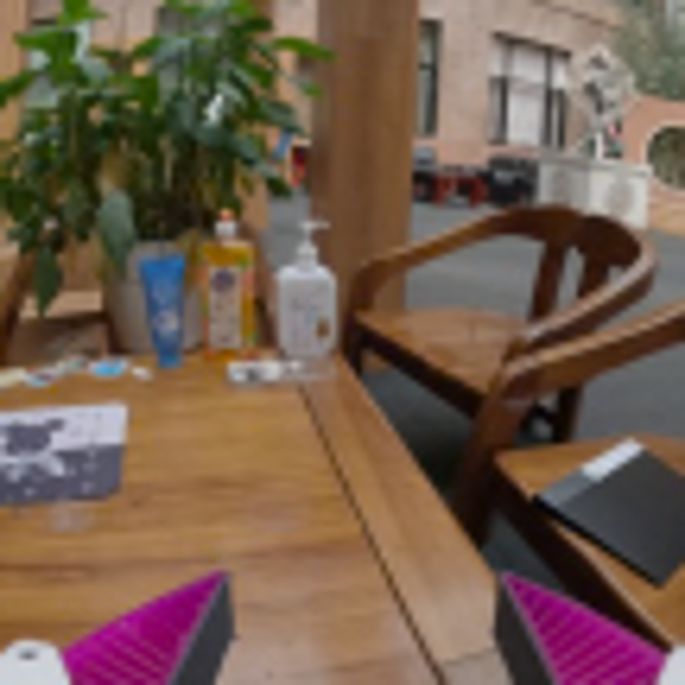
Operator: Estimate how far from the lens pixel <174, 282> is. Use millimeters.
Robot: 765 mm
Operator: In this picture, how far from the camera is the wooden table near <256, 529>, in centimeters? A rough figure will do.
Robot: 46 cm
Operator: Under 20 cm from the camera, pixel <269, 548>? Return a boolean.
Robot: false
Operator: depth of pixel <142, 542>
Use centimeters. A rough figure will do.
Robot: 43 cm
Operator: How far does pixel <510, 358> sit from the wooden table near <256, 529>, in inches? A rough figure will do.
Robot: 27 in
